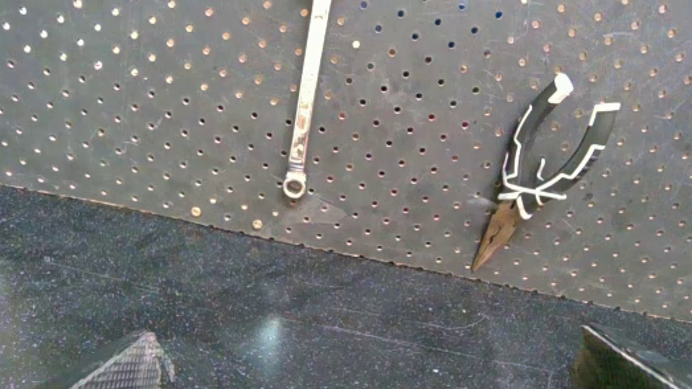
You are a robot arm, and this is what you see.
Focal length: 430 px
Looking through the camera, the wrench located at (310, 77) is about thirty-one centimetres away.
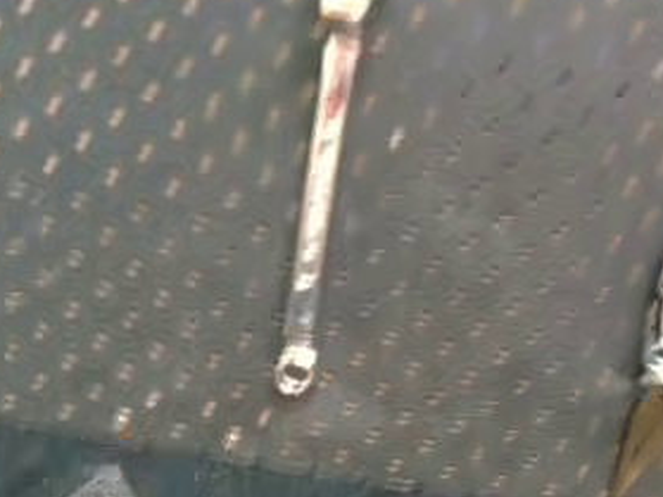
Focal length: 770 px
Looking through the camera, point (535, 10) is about thirty centimetres away.
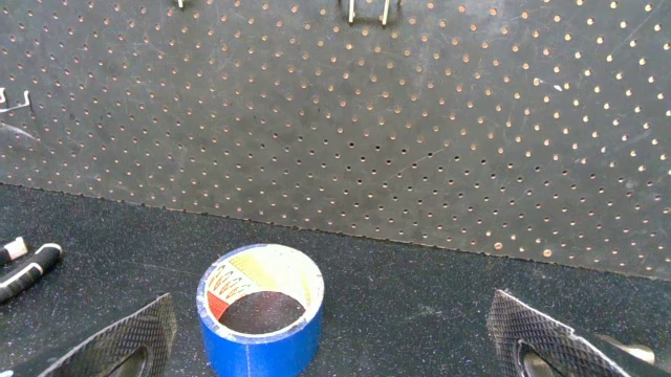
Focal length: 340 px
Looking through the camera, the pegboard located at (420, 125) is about thirty-three centimetres away.
